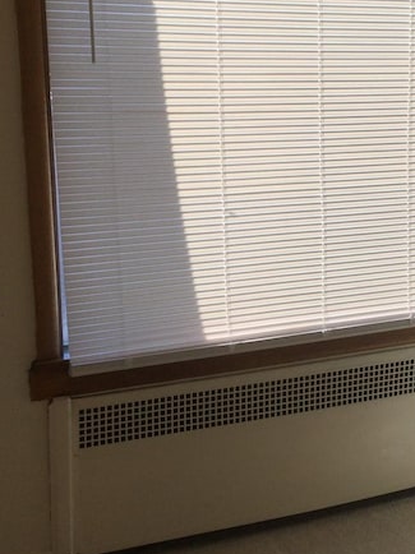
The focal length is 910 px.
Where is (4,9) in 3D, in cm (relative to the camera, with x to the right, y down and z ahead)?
(-53, -70, 244)

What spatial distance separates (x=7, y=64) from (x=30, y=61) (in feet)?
0.20

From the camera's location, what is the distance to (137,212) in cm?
266

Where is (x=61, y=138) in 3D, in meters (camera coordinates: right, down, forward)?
(-0.40, -0.38, 2.55)

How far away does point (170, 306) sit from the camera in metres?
2.75

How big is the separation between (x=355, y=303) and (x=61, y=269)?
100 cm

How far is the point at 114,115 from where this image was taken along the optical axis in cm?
259

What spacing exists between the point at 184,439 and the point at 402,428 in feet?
2.77

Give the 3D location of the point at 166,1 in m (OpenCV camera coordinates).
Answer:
(-0.11, -0.78, 2.61)

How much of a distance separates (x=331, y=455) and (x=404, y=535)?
359mm

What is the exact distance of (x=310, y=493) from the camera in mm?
3084

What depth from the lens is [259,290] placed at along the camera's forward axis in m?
2.87

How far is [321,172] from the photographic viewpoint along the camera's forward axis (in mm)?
2894

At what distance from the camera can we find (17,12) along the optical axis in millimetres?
2440

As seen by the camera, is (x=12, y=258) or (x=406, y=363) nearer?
(x=12, y=258)

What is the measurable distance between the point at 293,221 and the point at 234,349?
1.46 feet

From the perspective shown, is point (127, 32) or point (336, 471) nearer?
point (127, 32)

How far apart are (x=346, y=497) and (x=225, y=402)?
63cm

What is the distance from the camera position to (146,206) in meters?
2.67

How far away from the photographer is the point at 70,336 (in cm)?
263
